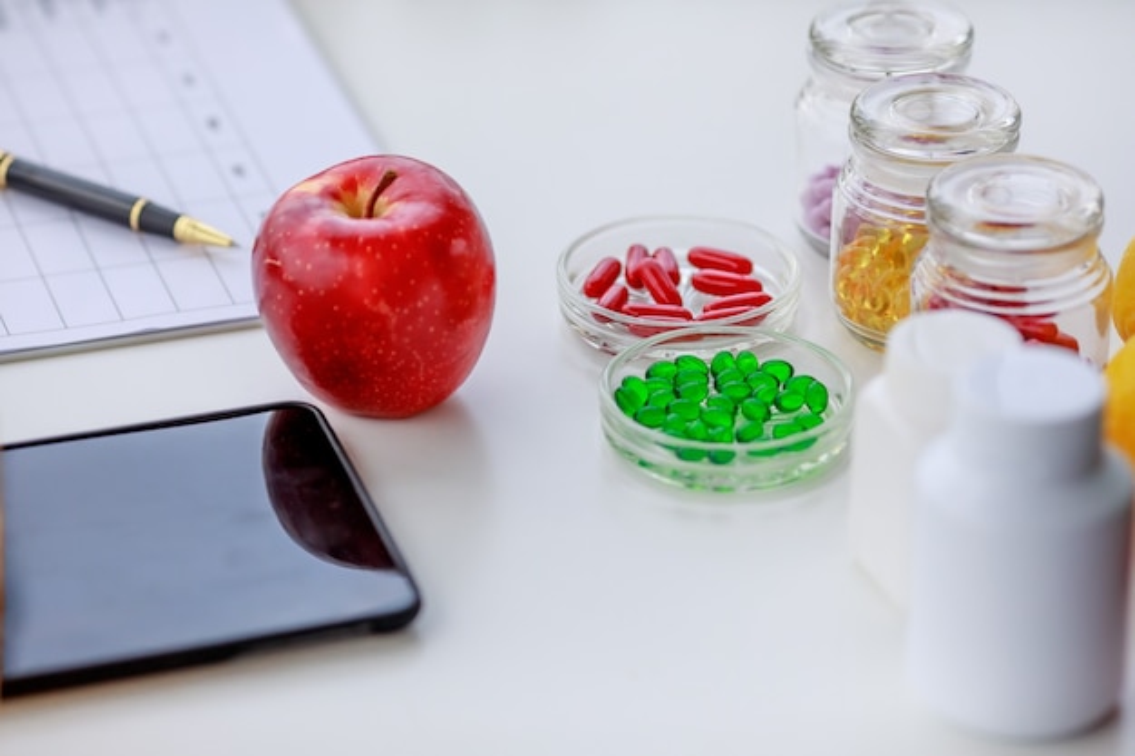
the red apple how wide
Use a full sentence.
To fit around the red apple, the fingers should spread 7.7 cm.
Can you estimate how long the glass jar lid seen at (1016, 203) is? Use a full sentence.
The maximum extent of the glass jar lid seen at (1016, 203) is roughly 5.3 cm.
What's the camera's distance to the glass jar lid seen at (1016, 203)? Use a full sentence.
The estimated depth of the glass jar lid seen at (1016, 203) from the camera is 85.6 cm.
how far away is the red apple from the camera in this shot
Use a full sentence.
The z-distance from the camera to the red apple is 89.6 cm.
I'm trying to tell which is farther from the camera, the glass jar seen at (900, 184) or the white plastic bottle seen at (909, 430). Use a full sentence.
Given the glass jar seen at (900, 184) and the white plastic bottle seen at (909, 430), the farther one from the lens is the glass jar.
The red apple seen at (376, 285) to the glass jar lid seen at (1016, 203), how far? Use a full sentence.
From the red apple seen at (376, 285) to the glass jar lid seen at (1016, 203) it is 20.1 cm.
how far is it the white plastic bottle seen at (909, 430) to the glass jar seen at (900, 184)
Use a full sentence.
The straight-line distance between the white plastic bottle seen at (909, 430) and the glass jar seen at (900, 184) is 15.3 cm.
